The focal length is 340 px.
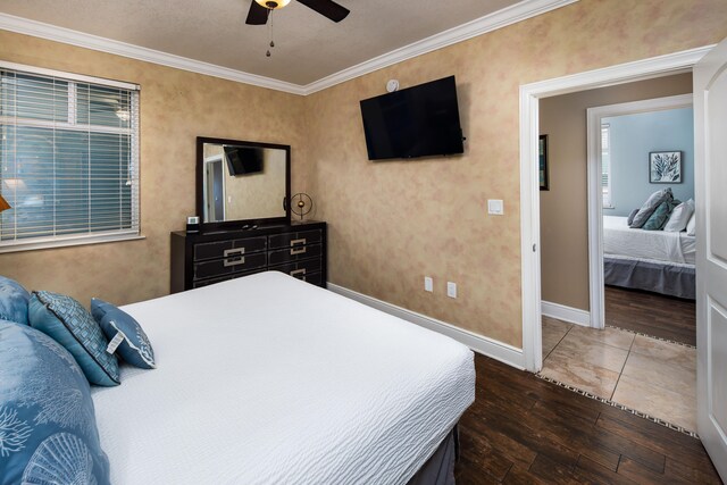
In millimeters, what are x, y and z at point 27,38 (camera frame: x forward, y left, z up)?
(2621, 2611, 1590)

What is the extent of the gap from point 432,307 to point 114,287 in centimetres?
296

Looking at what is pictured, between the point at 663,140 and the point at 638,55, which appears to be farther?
the point at 663,140

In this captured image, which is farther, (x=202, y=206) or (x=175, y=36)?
(x=202, y=206)

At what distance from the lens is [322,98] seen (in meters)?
4.11

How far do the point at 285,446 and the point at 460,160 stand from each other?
2.50 meters

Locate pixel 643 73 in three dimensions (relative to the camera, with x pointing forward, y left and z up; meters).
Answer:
(1.94, -1.61, 0.98)

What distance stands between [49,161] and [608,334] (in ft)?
16.6

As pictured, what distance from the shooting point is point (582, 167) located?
3.21 m

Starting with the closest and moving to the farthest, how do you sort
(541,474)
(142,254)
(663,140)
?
(541,474), (142,254), (663,140)

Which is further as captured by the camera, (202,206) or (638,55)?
(202,206)

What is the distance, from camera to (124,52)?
3004 mm

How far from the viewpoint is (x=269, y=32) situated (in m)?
2.77

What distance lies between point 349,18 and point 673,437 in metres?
3.36

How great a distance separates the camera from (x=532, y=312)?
8.24 feet

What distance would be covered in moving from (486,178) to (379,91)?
1.50m

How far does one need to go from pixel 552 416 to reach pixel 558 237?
6.57 feet

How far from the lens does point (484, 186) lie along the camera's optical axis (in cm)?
270

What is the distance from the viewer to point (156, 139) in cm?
322

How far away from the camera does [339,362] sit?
1.35 metres

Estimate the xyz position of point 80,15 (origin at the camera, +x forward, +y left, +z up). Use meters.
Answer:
(2.50, 2.11, 1.69)

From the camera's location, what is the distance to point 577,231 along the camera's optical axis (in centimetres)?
331

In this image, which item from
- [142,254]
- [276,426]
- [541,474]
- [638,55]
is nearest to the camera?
[276,426]
